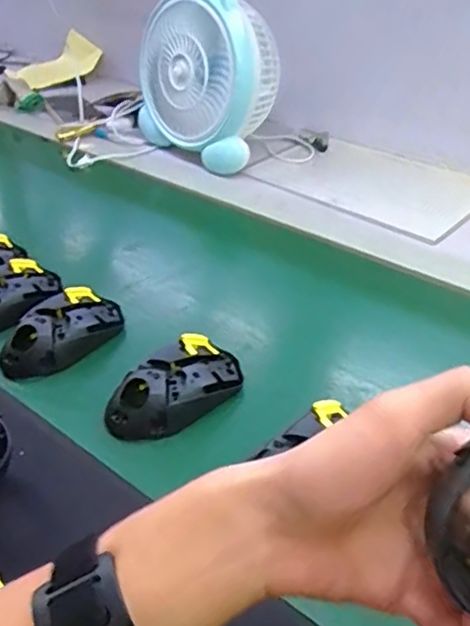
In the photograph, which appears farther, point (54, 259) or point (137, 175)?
point (54, 259)

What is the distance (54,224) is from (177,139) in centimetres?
53.8

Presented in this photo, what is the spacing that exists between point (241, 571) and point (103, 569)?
0.057 metres

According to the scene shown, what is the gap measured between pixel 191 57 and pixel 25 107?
0.436 meters

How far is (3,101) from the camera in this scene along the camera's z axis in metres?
1.120

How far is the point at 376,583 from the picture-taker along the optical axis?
26.6cm

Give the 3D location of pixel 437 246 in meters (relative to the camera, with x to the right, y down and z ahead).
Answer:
(0.235, -0.078, 0.711)

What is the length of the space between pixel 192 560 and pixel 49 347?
313 mm

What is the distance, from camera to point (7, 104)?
1.125 m

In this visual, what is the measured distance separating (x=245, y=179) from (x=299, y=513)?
0.695 m

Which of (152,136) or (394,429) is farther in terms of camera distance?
(152,136)

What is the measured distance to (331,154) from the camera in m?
0.930

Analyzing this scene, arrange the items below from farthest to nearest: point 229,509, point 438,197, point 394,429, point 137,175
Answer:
1. point 137,175
2. point 438,197
3. point 229,509
4. point 394,429

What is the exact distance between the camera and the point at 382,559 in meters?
0.266

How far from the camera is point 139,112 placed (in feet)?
3.158

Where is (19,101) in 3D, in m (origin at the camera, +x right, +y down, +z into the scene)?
(-0.397, -0.390, 1.107)

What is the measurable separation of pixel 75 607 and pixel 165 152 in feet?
2.601

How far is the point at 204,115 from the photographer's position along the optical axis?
0.848 m

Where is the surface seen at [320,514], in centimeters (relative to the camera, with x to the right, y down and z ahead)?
(3.3, 7.9, 24.5)

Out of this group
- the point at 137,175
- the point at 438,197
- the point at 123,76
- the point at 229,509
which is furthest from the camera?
the point at 123,76

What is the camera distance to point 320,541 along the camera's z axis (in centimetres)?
25.2

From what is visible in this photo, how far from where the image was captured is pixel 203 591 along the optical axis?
260 mm

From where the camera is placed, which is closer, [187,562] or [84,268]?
[187,562]
